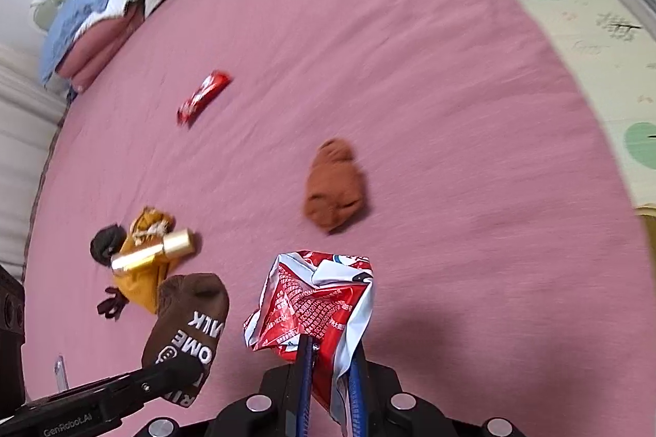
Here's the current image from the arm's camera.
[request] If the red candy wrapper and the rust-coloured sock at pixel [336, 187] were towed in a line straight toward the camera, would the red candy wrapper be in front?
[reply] no
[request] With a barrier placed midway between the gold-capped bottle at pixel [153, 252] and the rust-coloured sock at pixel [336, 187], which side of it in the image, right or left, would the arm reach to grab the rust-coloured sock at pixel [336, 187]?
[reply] right
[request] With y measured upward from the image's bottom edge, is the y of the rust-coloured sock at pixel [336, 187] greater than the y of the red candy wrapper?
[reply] no
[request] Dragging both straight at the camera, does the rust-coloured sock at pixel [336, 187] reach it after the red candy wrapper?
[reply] no
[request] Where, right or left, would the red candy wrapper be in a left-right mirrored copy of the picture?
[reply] right
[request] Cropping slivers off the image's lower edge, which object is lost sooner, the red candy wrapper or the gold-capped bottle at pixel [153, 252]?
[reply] the gold-capped bottle
